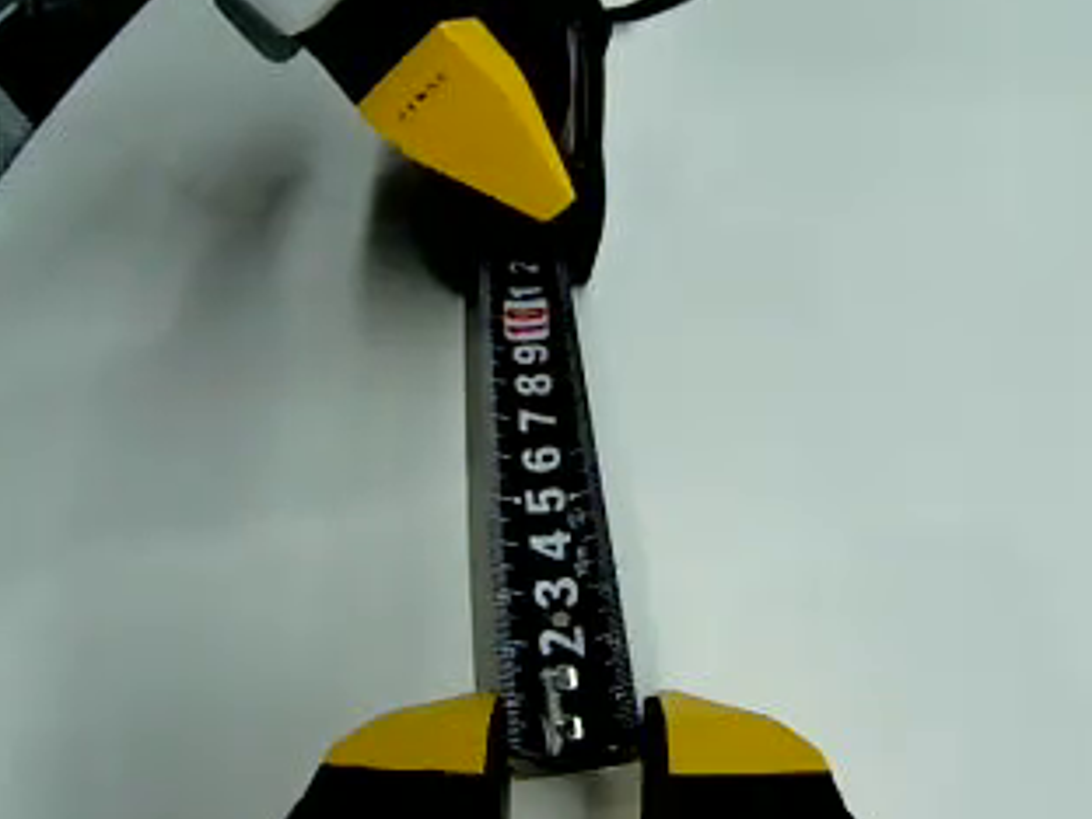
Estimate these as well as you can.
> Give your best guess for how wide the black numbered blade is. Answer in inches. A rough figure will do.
1 inch
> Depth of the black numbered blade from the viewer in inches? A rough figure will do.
4 inches
